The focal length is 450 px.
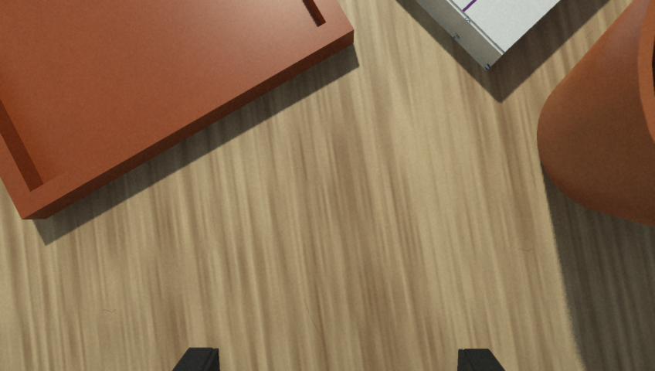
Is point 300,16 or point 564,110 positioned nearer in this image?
point 564,110

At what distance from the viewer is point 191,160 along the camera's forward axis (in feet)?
0.599

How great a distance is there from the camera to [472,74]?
180 millimetres

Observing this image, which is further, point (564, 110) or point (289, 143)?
point (289, 143)

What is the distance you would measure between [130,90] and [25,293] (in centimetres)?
9.3

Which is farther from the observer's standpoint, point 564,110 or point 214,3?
point 214,3

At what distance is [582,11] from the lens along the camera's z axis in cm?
18.0

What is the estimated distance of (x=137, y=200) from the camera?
0.182 meters

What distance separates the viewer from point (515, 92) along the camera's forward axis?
0.587 feet

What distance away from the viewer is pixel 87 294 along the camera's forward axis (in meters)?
0.181

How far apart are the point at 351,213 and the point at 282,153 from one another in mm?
37

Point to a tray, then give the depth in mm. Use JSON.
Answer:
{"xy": [135, 79], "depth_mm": 183}

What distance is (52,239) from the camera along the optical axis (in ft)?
0.600

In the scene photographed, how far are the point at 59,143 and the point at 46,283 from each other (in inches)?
2.26

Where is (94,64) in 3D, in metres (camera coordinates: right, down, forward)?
(-0.096, -0.050, 0.184)

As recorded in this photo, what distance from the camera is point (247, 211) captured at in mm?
180

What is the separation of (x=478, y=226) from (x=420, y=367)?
2.34 inches

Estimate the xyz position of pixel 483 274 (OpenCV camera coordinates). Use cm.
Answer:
(6.1, 3.5, 17.5)
